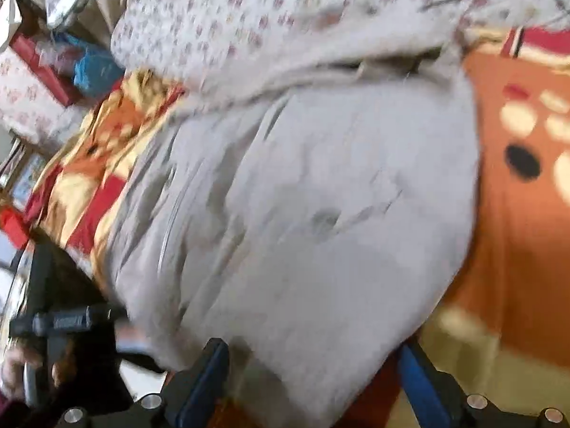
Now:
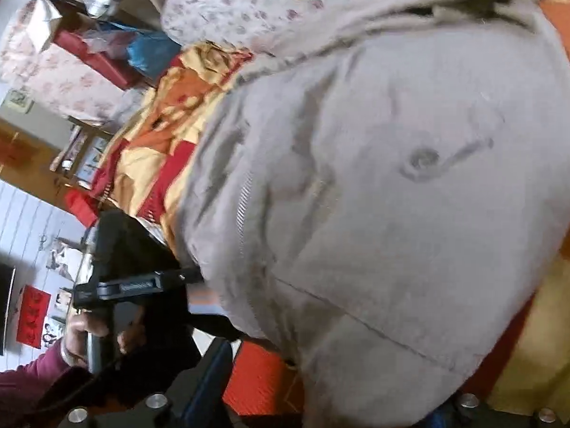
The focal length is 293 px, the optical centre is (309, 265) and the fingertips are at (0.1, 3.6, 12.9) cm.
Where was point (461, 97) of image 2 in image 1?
[367, 159]
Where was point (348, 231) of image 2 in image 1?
[253, 283]
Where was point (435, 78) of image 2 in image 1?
[347, 138]
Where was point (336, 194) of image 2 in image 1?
[244, 248]
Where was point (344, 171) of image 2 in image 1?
[253, 228]
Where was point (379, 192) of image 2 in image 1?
[282, 249]
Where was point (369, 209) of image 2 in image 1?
[272, 265]
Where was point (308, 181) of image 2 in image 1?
[220, 234]
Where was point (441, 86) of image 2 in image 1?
[350, 147]
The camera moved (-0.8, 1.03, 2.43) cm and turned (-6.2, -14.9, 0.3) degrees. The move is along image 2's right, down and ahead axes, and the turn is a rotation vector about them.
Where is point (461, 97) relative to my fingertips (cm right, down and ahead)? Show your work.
In image 1: (367, 159)
Lens distortion: too large to triangulate
Depth by eye: about 13.9 cm
Right of the camera: about 9.3 cm
Down from the camera: about -10.3 cm
Offset = (right, down, depth) - fingertips = (9.3, -10.3, 13.9) - (0.1, 3.6, 12.9) = (9.2, -13.9, 1.0) cm
Is that point where the fingertips would close? no
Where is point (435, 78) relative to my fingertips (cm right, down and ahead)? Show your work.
In image 1: (347, 138)
Lens distortion: too large to triangulate
Depth by eye: about 15.7 cm
Right of the camera: about 8.6 cm
Down from the camera: about -12.8 cm
Offset = (right, down, depth) - fingertips = (8.6, -12.8, 15.7) - (0.1, 3.6, 12.9) = (8.5, -16.4, 2.8) cm
Is that point where the fingertips would close? no
